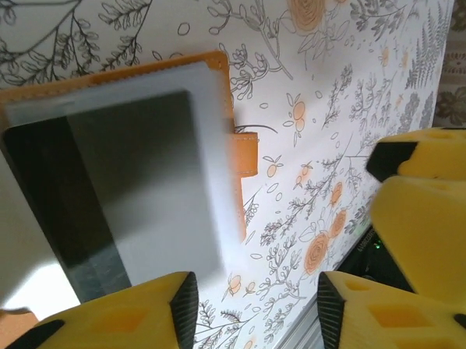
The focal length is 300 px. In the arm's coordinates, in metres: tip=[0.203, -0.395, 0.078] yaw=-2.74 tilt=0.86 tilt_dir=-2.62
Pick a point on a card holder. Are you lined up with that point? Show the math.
Card holder: pixel (125, 189)
Where the gripper would land if lowered straight down: (176, 237)
Gap right in the picture ≈ -0.015 m
Gap up in the picture ≈ 0.026 m
Picture right, in the arm's axes = (cos(yaw), sin(yaw)) = (cos(-2.74), sin(-2.74)) = (-0.920, -0.391)
Picture up, in the arm's axes = (-sin(yaw), cos(yaw)) = (0.391, -0.920)
Move = gap right * picture right + gap up * picture up = -0.015 * (-0.920, -0.391) + 0.026 * (0.391, -0.920) = (0.024, -0.018) m
Target = tip + move = (0.203, -0.395) + (0.024, -0.018) = (0.227, -0.413) m
Length of the move = sqrt(0.024^2 + (-0.018)^2) = 0.030 m
Lined up (within 0.02 m)? 0.030 >= 0.02, so no
